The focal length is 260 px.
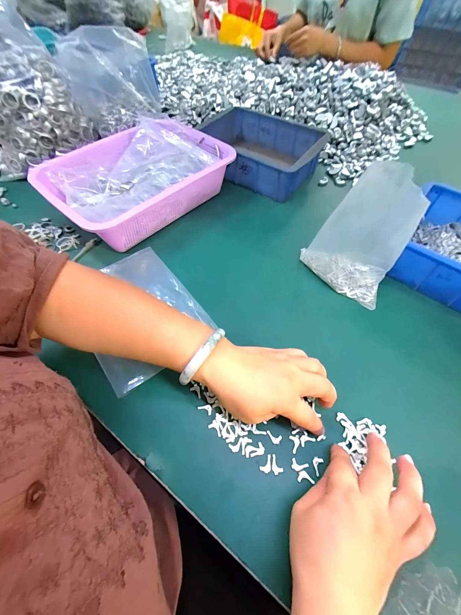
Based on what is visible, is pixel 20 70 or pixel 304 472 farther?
pixel 20 70

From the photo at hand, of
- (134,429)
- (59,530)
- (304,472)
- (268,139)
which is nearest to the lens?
(59,530)

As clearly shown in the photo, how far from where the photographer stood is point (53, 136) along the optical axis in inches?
19.23

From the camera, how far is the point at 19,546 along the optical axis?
0.133 meters

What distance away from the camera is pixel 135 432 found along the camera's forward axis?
0.285m

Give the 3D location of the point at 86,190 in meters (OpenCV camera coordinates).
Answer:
(-0.254, -0.207, 0.452)

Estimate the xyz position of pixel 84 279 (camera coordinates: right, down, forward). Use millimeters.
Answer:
(-136, -26, 238)

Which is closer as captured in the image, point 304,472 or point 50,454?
point 50,454

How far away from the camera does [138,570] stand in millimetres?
162

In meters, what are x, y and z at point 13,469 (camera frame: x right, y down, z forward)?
(-0.124, 0.092, 0.146)

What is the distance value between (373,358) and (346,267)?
14.2cm

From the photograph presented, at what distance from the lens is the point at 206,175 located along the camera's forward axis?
42.6 cm

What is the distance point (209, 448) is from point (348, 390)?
17.5cm

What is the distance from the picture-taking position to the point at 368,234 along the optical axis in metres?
0.314

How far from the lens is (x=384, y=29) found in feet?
2.602

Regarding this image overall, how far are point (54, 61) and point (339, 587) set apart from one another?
30.00 inches

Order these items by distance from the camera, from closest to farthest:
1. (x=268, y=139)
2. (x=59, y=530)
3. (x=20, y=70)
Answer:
1. (x=59, y=530)
2. (x=20, y=70)
3. (x=268, y=139)

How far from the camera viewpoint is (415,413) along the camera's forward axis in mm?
294

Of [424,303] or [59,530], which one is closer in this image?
[59,530]

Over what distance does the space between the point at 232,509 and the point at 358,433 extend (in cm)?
15.1

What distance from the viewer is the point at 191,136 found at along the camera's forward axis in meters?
0.494

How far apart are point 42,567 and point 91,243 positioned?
0.417 metres

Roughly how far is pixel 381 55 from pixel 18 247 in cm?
114.1
